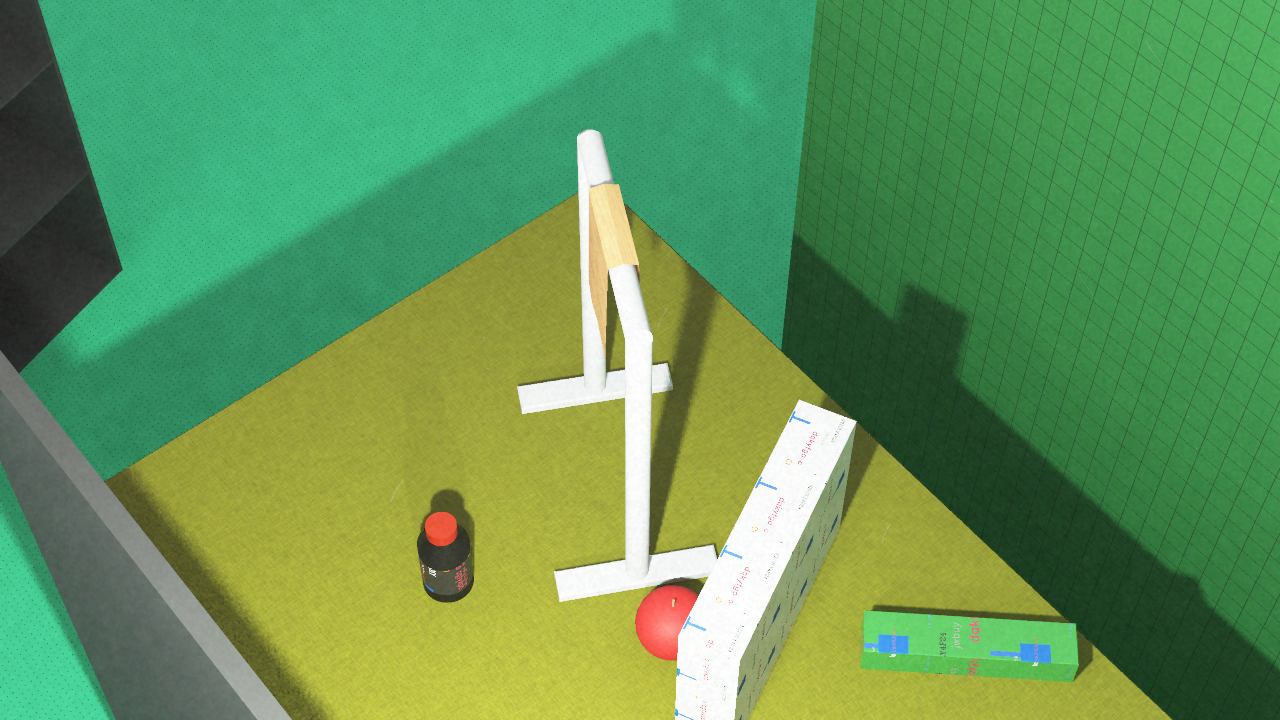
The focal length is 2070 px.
<question>Calculate the distance from the box at (x=969, y=646) to the spot at pixel (x=741, y=627). I need it in metres.</question>
<answer>0.28 metres</answer>
<question>Estimate the real-world distance between the spot at pixel (x=143, y=382) and the bottle at (x=445, y=558). I need it in metres.</question>
<answer>1.22 metres</answer>
<question>Okay, the spot at pixel (x=169, y=71) versus the box at (x=969, y=646): which one's closer to the camera?</question>
<answer>The box at (x=969, y=646)</answer>
<question>Is the bottle at (x=445, y=558) in excess of 1 metre from the lens?</question>
<answer>Yes</answer>
<question>Looking at this photo, would you say the spot at pixel (x=1214, y=243) is nearer to the camera than the spot at pixel (x=143, y=382)?</question>
<answer>Yes</answer>
